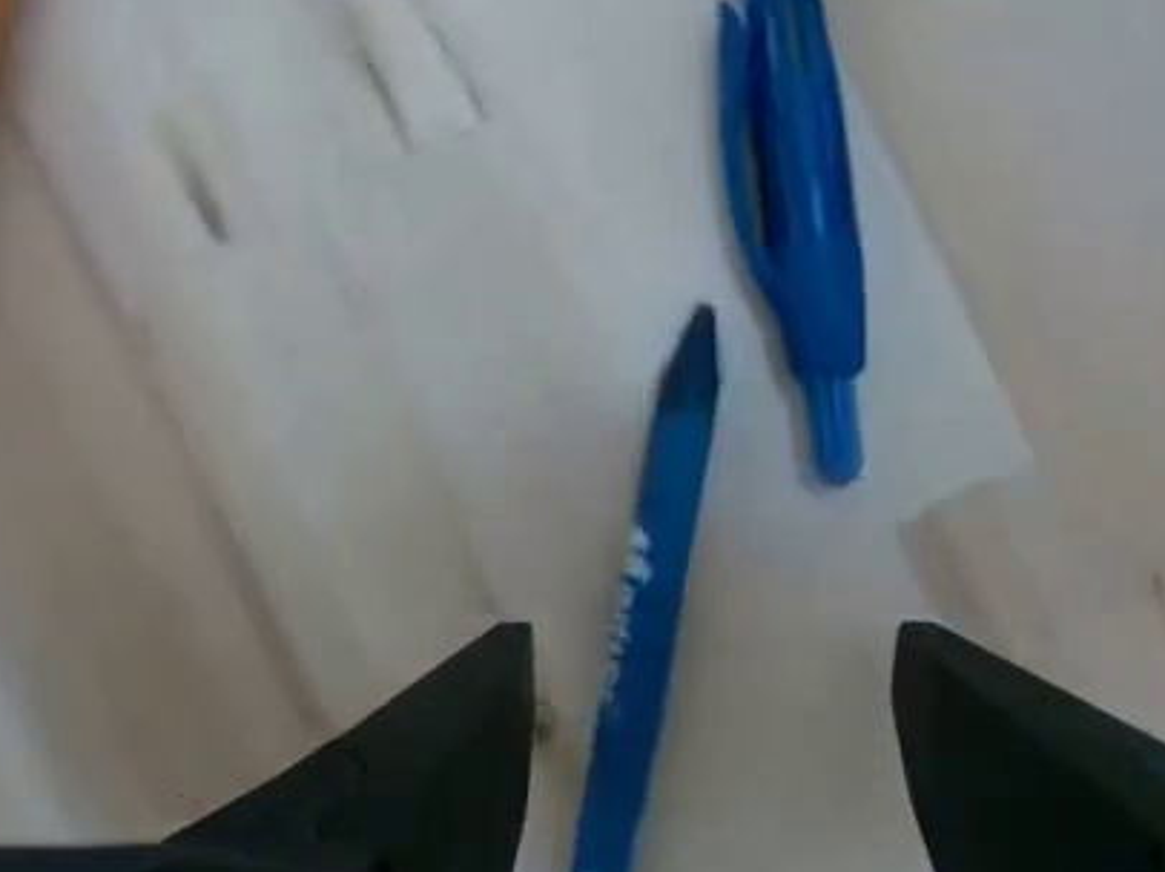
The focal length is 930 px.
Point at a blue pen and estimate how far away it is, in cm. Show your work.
Location: (779, 76)
Opposite edges: (738, 236), (855, 220)
Apparent span = sqrt((855 - 738)^2 + (236 - 220)^2) = 118 px
Physical span ≈ 1.4 cm
Distance = focal length * physical span / apparent span = 930 * 1.4 / 118 = 11.0 cm
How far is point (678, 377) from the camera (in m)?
0.114
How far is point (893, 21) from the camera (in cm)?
11.6
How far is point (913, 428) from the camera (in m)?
0.116
